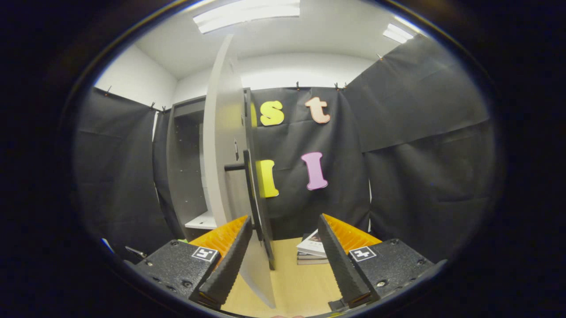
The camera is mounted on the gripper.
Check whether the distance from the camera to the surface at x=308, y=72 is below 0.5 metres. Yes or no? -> No
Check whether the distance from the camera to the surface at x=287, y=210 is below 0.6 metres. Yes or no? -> No
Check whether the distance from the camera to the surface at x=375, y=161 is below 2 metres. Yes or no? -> Yes
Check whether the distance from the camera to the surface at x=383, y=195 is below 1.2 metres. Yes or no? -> Yes
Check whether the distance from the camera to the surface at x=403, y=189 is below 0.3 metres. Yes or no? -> No
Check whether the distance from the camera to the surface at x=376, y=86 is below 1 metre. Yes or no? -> Yes
